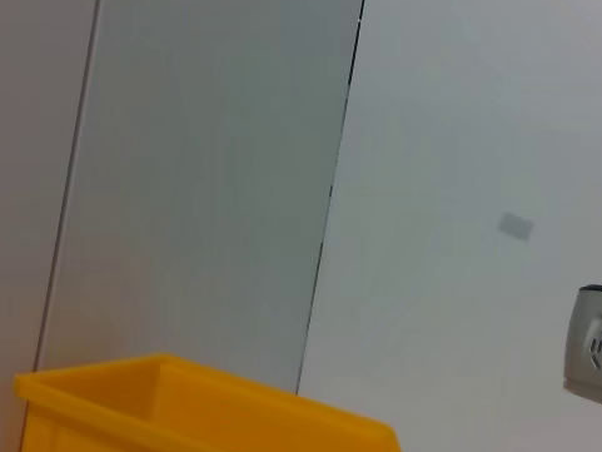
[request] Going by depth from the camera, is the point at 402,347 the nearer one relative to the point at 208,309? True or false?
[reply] False
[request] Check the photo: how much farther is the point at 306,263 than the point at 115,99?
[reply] About 29.9 cm
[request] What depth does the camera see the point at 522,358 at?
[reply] About 75.3 cm
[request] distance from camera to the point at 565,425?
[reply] About 73.7 cm
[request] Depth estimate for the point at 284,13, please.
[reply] About 68.2 cm
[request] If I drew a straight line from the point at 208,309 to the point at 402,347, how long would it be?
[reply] About 24.2 cm
